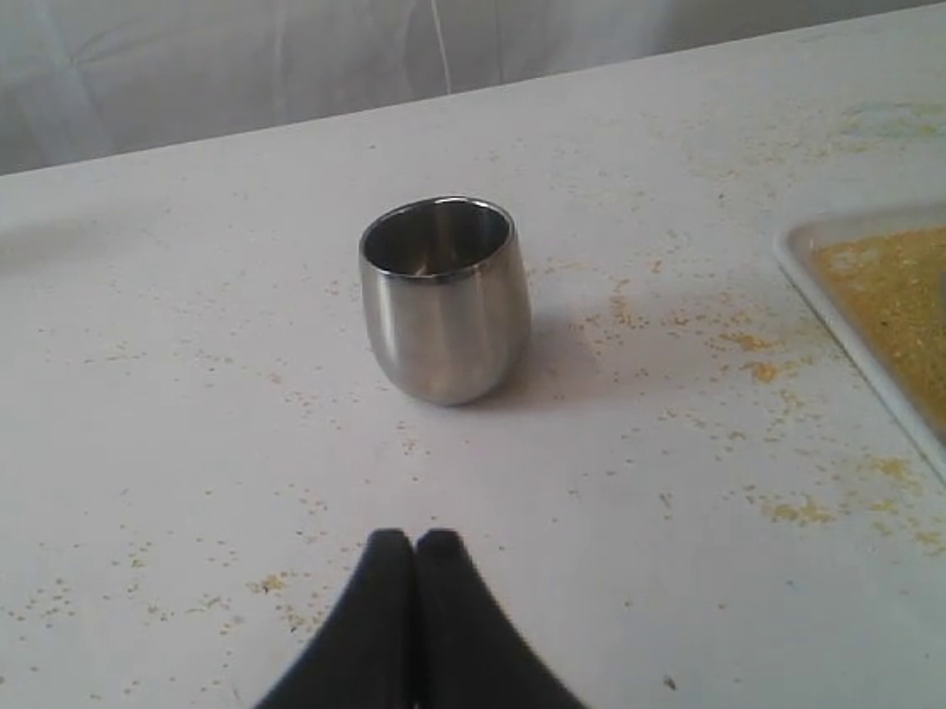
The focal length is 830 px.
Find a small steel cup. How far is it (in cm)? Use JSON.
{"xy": [440, 258], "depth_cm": 39.1}
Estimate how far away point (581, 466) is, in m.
0.334
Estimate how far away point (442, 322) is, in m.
0.335
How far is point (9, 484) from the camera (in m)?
0.378
